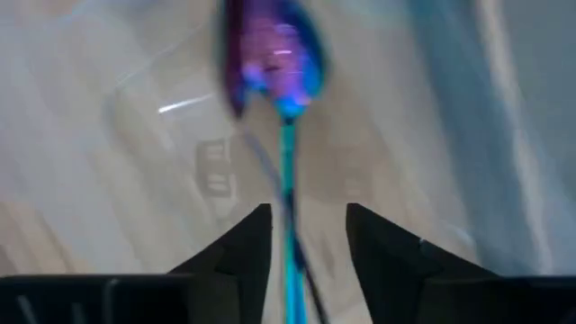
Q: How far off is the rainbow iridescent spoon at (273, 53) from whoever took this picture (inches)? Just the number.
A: 5.0
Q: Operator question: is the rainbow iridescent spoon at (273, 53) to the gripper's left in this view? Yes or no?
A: Yes.
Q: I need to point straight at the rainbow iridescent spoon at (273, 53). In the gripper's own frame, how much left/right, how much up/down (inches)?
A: left by 0.6, up by 2.2
